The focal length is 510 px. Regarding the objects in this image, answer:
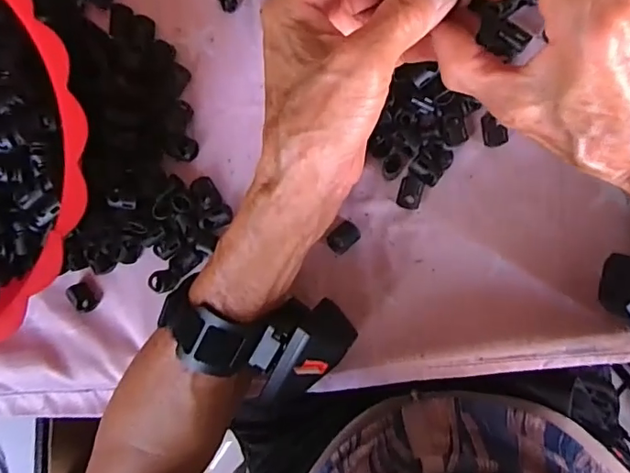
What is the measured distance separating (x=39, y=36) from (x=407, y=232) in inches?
8.86

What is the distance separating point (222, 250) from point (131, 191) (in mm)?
100

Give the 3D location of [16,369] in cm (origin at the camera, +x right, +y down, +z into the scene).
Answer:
(-20.1, 9.0, 35.8)

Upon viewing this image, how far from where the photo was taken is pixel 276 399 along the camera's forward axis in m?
0.482

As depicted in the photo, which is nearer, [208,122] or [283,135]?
[283,135]

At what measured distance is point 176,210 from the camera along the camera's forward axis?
0.319m

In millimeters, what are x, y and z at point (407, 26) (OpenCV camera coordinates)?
(39, -87, 210)

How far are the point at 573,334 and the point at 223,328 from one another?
21.0 cm

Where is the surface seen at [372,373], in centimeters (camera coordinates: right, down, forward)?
(4.0, 9.5, 35.5)

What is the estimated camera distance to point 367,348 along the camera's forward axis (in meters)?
0.322

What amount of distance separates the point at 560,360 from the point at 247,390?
20.4 centimetres

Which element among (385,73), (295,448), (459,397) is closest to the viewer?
(385,73)

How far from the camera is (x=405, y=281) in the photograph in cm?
31.6

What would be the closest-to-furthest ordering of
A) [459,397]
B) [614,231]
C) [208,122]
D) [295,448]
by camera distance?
[614,231] → [208,122] → [459,397] → [295,448]

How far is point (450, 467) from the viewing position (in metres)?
0.343

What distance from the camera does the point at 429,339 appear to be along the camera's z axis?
1.029 feet

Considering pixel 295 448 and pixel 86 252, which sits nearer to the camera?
pixel 86 252

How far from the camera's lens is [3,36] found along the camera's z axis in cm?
29.1

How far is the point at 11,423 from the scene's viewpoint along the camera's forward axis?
0.712m

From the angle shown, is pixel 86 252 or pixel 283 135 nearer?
pixel 283 135

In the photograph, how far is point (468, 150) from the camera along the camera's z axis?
11.99 inches

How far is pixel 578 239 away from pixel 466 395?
162 mm

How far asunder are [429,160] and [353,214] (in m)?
0.057
